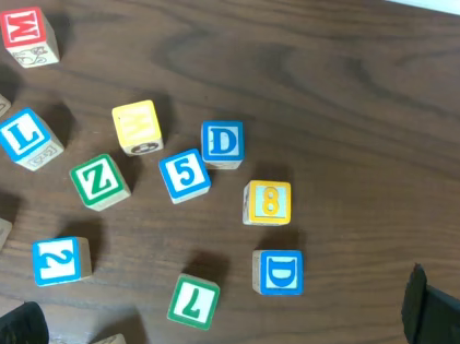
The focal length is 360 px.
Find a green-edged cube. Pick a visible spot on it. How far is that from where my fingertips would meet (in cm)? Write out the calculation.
Where the fingertips would meet: pixel (216, 325), depth ≈ 9.5 cm
Green-edged cube: pixel (197, 293), depth ≈ 24.5 cm
Ahead = object depth - fingertip depth = 24.5 - 9.5 = 15.0 cm
Right of the fingertips ≈ -1.4 cm
Down from the fingertips ≈ 3.3 cm
Distance = √(ahead² + right² + down²) = √(15.0² + (-1.4)² + 3.3²) = 15.4 cm
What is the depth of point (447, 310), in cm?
7.8
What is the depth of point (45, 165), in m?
0.277
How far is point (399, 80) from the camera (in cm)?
32.0
